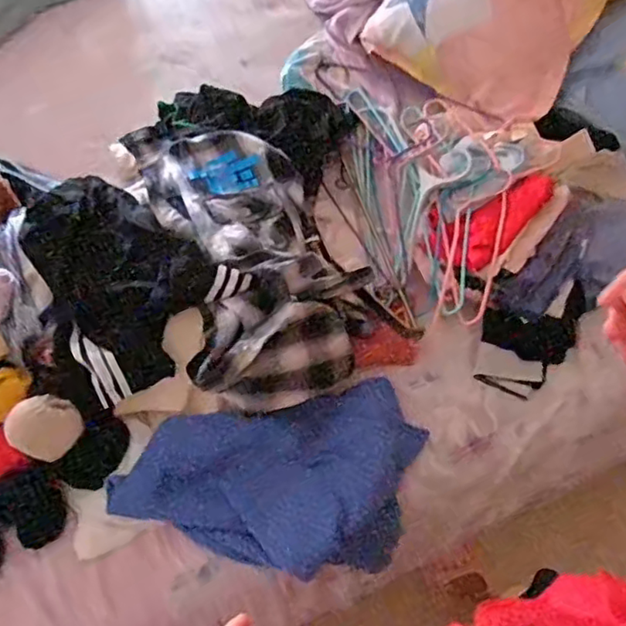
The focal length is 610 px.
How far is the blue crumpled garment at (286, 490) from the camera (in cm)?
91.5
